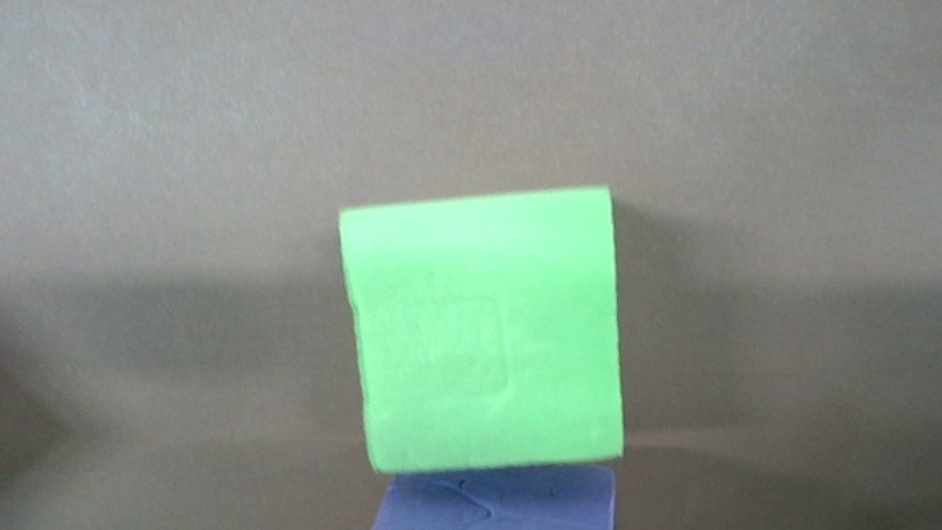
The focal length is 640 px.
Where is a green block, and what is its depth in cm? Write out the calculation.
Location: (482, 296)
Edges: (473, 199), (497, 467)
Span in pixels = sqrt((497 - 473)^2 + (467 - 199)^2) = 269 px
Physical span ≈ 5.9 cm
Depth = focal length * physical span / span in pixels = 640 * 5.9 / 269 = 14.0 cm
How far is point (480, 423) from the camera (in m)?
0.143
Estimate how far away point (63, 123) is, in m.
0.187
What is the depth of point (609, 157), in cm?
18.6
